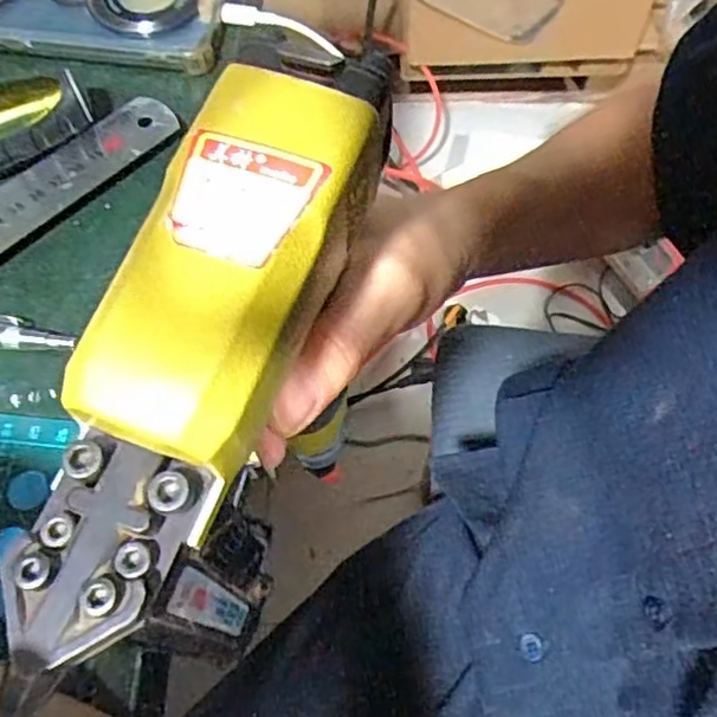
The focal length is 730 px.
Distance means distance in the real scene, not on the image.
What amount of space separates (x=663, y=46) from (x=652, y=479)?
3.870ft

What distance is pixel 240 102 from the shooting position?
0.527ft

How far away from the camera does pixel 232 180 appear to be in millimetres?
153

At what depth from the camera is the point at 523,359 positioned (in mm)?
609

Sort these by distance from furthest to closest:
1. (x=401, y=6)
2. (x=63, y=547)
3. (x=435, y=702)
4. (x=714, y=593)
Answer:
1. (x=401, y=6)
2. (x=435, y=702)
3. (x=714, y=593)
4. (x=63, y=547)

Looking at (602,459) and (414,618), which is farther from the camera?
(414,618)

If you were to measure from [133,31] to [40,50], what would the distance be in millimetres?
47

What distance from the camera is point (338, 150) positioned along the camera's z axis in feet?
0.511

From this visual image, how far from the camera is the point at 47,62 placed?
1.139 feet

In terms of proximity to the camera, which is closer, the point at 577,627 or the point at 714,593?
the point at 714,593

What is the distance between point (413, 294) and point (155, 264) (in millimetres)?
86

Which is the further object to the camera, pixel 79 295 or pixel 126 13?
pixel 126 13

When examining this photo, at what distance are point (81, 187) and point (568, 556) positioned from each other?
0.885ft

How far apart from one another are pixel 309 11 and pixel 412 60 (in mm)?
300

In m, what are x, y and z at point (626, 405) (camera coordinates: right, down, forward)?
(0.111, 0.019, 0.304)

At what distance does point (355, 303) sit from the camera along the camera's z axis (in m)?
0.198

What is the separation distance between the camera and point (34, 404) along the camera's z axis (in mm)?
271

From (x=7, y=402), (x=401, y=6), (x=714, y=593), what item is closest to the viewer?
(x=714, y=593)

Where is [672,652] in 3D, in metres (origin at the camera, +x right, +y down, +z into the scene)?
(0.118, 0.110, 0.278)

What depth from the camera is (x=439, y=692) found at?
1.248 feet

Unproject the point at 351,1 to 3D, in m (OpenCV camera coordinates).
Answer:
(-0.012, -0.642, 1.293)

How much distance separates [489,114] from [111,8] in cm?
107.3

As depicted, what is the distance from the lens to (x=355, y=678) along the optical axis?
1.290 ft
